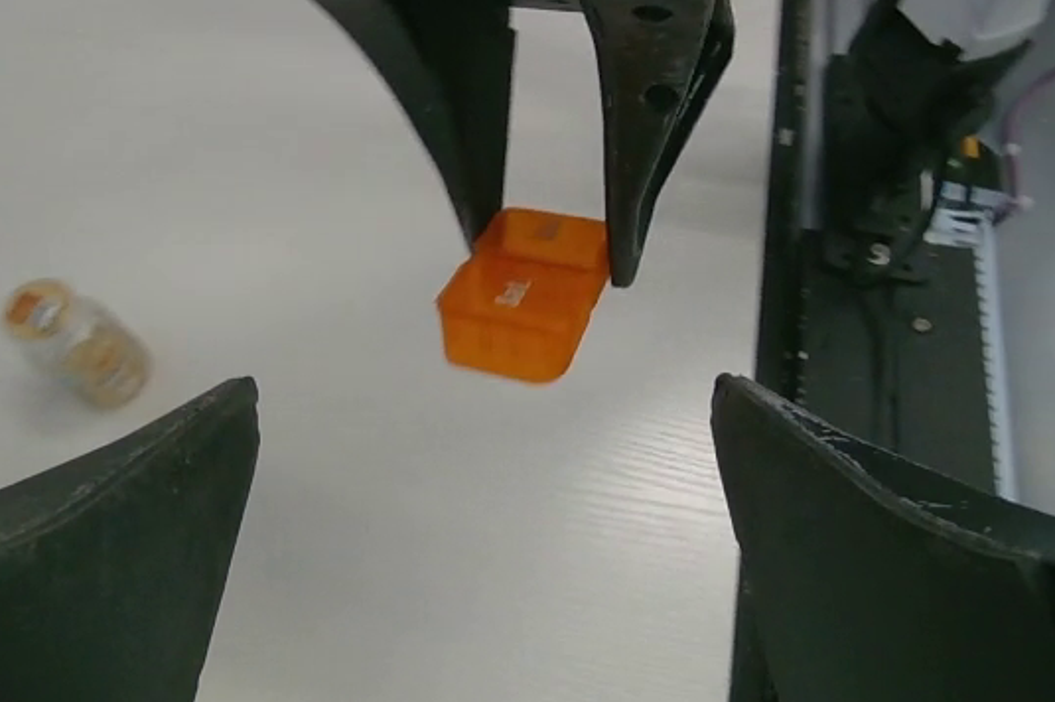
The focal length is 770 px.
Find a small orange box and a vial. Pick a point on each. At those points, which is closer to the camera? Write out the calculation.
Small orange box: pixel (515, 306), depth ≈ 21.8 cm
Vial: pixel (73, 340), depth ≈ 42.8 cm
Compare the depths: 21.8 < 42.8
Closer: small orange box
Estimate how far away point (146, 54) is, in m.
0.630
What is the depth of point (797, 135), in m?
0.592
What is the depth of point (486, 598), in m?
0.435
